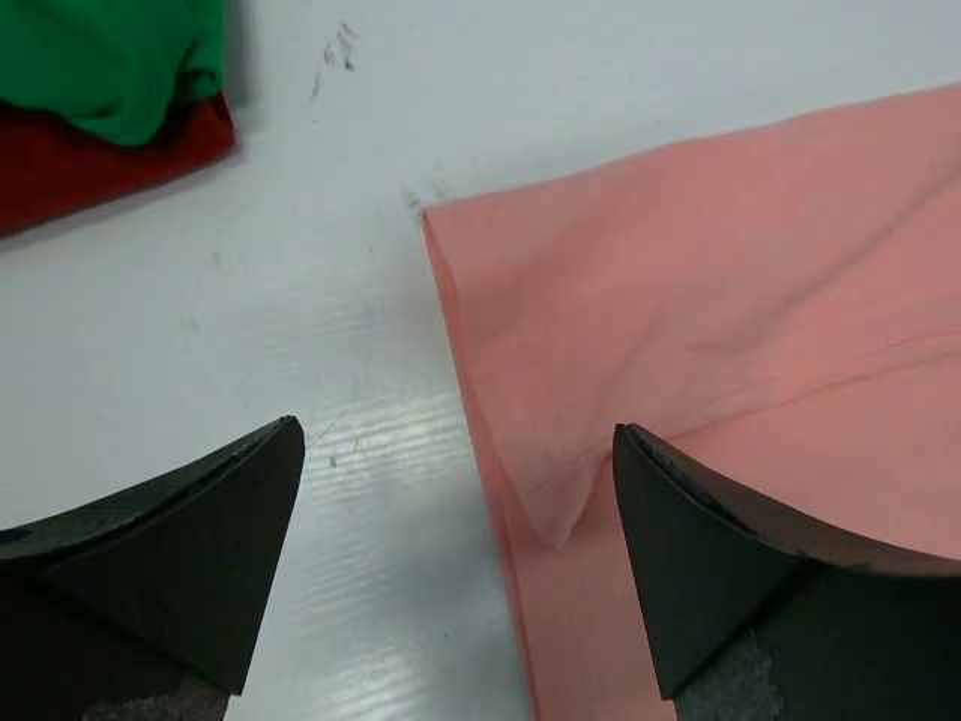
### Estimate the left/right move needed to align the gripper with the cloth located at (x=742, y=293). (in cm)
11.6 to the right

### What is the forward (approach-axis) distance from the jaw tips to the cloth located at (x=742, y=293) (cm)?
10.0

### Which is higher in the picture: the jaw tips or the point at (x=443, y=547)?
the jaw tips

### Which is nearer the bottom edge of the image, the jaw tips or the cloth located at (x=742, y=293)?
the jaw tips

